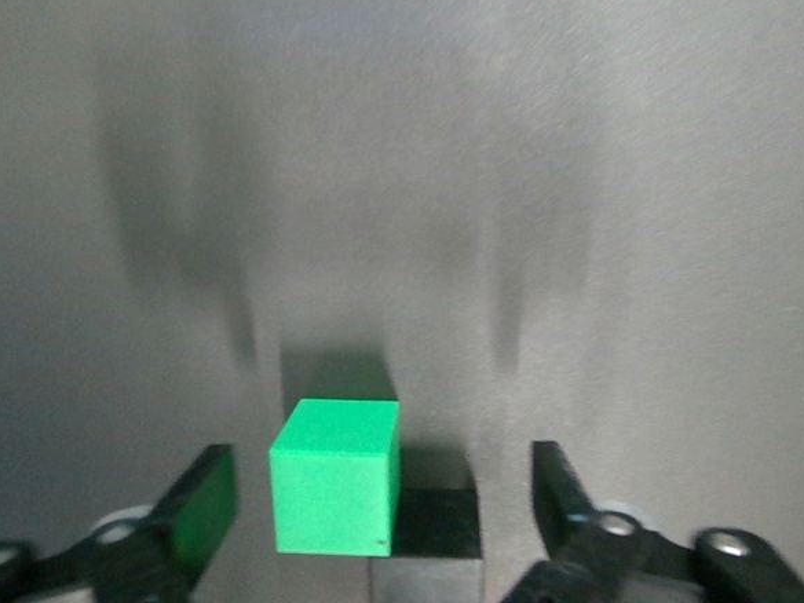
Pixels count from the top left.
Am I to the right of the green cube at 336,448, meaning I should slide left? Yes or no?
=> Yes
